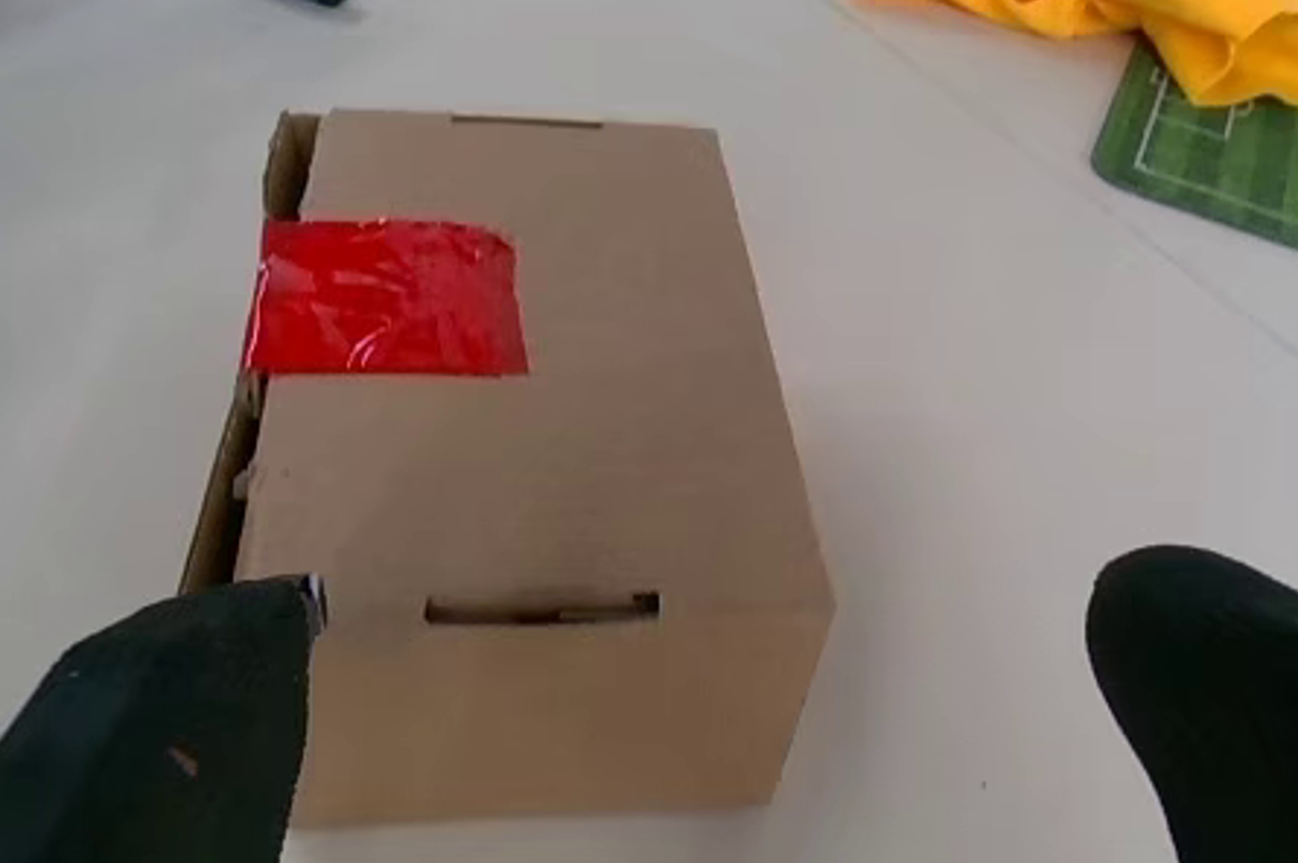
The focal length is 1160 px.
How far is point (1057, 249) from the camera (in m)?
0.36
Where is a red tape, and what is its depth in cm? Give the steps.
Location: (392, 293)
Endpoints: (256, 294), (515, 298)
Apparent size = √((515 − 256)² + (298 − 294)²) = 259 px
Actual size ≈ 4.4 cm
Depth = focal length × actual size ÷ apparent size = 1160 × 4.4 ÷ 259 = 19.7 cm
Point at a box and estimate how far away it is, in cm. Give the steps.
Location: (567, 555)
Endpoints: (212, 473), (792, 448)
Apparent size = √((792 − 212)² + (473 − 448)²) = 581 px
Actual size ≈ 9.0 cm
Depth = focal length × actual size ÷ apparent size = 1160 × 9.0 ÷ 581 = 18.0 cm
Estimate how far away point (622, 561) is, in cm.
16.6
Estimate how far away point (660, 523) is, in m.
0.17
